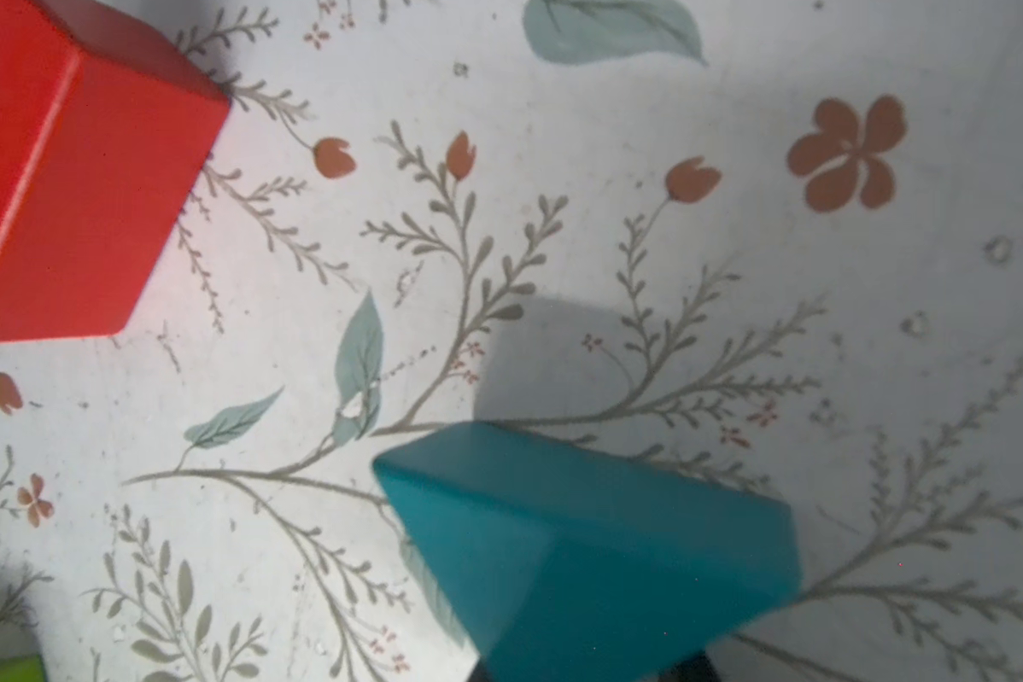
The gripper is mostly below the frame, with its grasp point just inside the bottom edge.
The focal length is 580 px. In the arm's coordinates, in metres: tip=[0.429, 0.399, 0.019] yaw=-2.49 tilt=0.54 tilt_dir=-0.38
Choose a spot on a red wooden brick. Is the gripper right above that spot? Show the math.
Red wooden brick: pixel (73, 118)
Spot straight below the gripper: (601, 665)
Offset right in the picture ≈ -0.089 m
Offset up in the picture ≈ 0.086 m
Picture right, in the arm's axes = (cos(yaw), sin(yaw)) = (cos(-2.49), sin(-2.49)) = (-0.795, -0.606)
Picture up, in the arm's axes = (-sin(yaw), cos(yaw)) = (0.606, -0.795)
Move = offset right × picture right + offset up × picture up = -0.089 × (-0.795, -0.606) + 0.086 × (0.606, -0.795) = (0.123, -0.014) m
New position = tip + move = (0.429, 0.399) + (0.123, -0.014) = (0.552, 0.385) m
Distance to move = √(0.123² + (-0.014)²) = 0.124 m
Lined up (within 0.02 m)? 0.124 ≥ 0.02, so no
